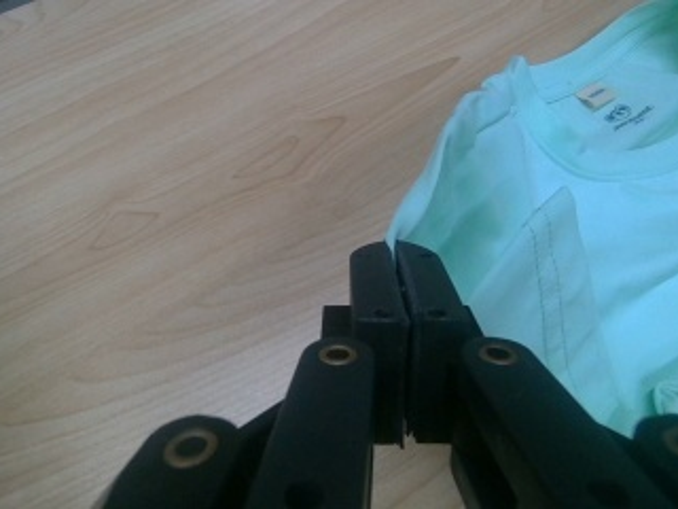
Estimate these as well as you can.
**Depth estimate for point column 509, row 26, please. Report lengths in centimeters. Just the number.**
25.0

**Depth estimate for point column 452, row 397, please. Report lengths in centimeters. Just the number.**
7.7

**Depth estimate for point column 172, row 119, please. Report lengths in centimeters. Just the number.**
23.0

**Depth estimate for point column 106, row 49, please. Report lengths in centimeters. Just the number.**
25.5

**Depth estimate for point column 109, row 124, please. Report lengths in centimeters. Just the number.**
23.1

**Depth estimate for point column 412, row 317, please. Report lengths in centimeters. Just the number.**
8.1

